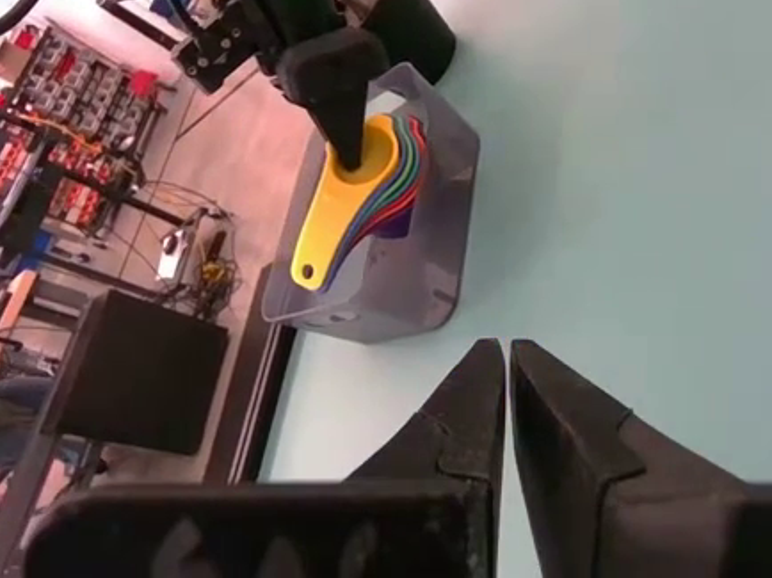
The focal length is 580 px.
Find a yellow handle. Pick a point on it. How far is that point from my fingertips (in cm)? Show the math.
Where the fingertips would meet: at (506, 363), depth ≈ 11.0 cm
Yellow handle: at (347, 187), depth ≈ 40.5 cm
Forward = object depth − fingertip depth = 40.5 − 11.0 = 29.5 cm
Right of the fingertips ≈ -8.4 cm
Down from the fingertips ≈ -7.2 cm
Straight-line distance = √(forward² + right² + down²) = √(29.5² + (-8.4)² + (-7.2)²) = 31.5 cm
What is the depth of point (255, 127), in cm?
374.7
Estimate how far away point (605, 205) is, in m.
0.350
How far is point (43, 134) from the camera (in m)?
2.910
